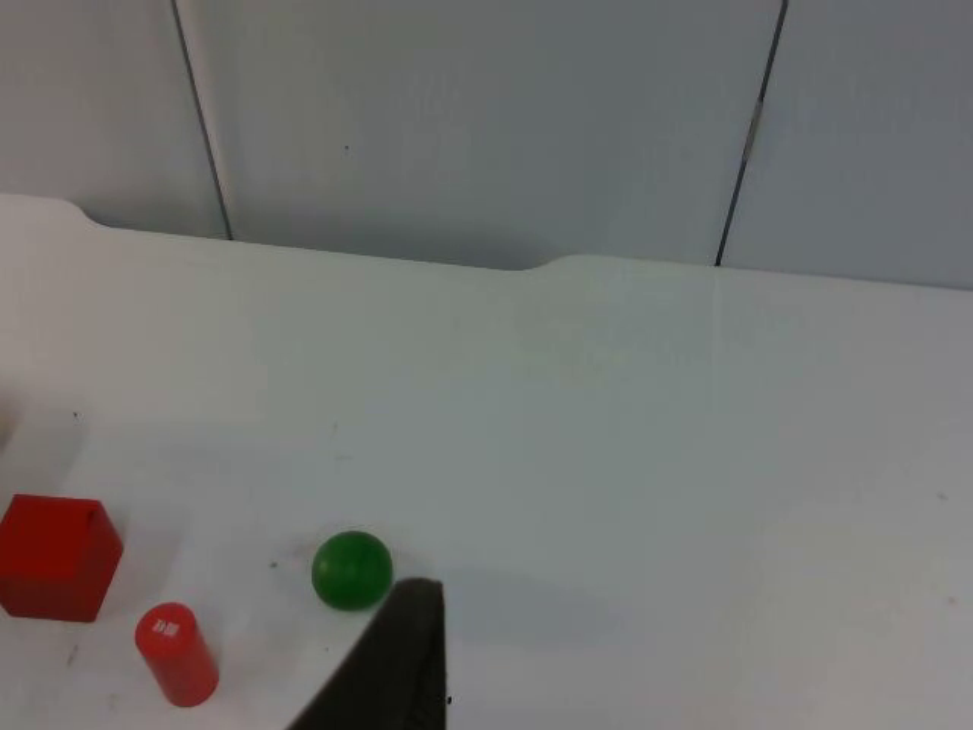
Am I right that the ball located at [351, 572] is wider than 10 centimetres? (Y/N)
N
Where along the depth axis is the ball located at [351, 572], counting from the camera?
0.504 metres
